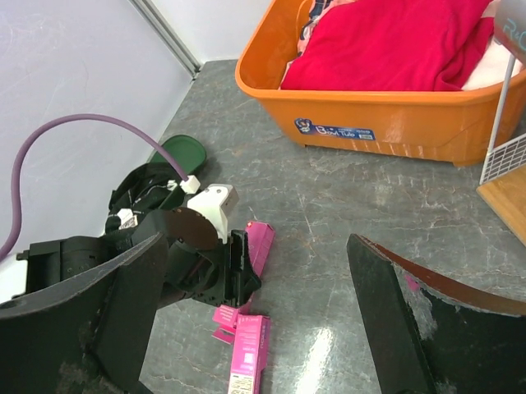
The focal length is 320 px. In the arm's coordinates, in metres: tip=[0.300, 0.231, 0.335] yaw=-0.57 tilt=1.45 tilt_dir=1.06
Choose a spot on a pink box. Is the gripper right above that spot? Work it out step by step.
Pink box: at (252, 332)
Spot straight below the gripper: (375, 338)
Gap right in the picture ≈ -0.152 m
Gap up in the picture ≈ 0.017 m
Picture right, in the arm's axes = (cos(yaw), sin(yaw)) = (cos(-0.57), sin(-0.57)) = (0.842, -0.540)
Picture up, in the arm's axes = (-sin(yaw), cos(yaw)) = (0.540, 0.842)
Move = gap right × picture right + gap up × picture up = -0.152 × (0.842, -0.540) + 0.017 × (0.540, 0.842) = (-0.119, 0.096) m
New position = tip + move = (0.300, 0.231) + (-0.119, 0.096) = (0.181, 0.327) m
Length of the move = √((-0.119)² + 0.096²) = 0.153 m
Lined up (within 0.02 m)? 0.153 ≥ 0.02, so no
